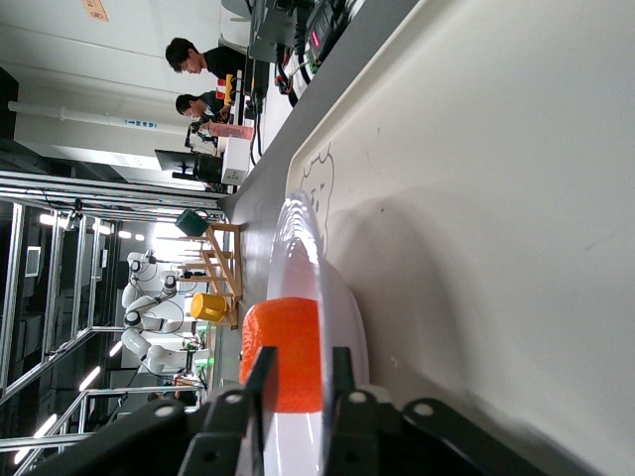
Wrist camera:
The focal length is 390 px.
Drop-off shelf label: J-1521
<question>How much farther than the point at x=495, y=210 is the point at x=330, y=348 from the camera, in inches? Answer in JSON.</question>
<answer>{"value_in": 0.9}</answer>
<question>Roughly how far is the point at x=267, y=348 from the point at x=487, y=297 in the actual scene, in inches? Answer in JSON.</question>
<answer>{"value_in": 3.5}</answer>
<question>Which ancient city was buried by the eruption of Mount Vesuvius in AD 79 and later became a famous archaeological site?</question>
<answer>Pompeii was buried by that eruption, along with nearby towns such as Herculaneum.</answer>
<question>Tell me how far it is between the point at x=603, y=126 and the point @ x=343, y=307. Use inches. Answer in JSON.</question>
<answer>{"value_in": 5.1}</answer>
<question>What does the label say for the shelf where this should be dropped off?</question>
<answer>The drop-off shelf label is J-1521.</answer>
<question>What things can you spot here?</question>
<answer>I can see black gripper jaws, an orange object, a pale dish, a cream tray-like surface, white robot arms, a yellow bucket, a dark green container, wooden stools, a monitor, cables, metal framing and two people.</answer>
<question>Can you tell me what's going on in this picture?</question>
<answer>It's a sideways view from a robot gripper above a table, with a bright orange object and a pale, shiny dish by its jaws and a workshop with people and white robot arms in the background.</answer>
